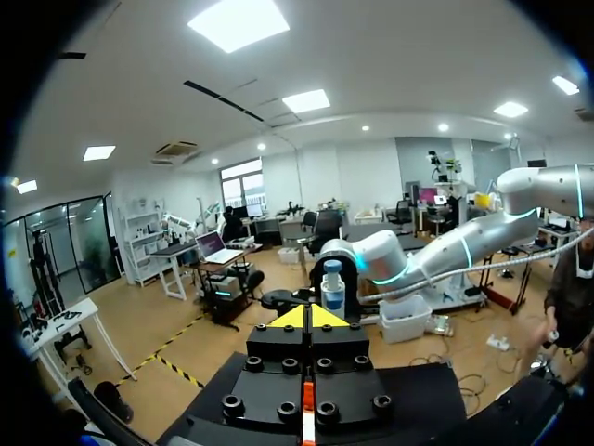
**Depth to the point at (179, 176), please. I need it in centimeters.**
~437 cm

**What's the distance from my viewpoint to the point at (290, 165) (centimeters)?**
~508 cm

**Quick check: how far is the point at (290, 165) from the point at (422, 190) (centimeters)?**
~353 cm

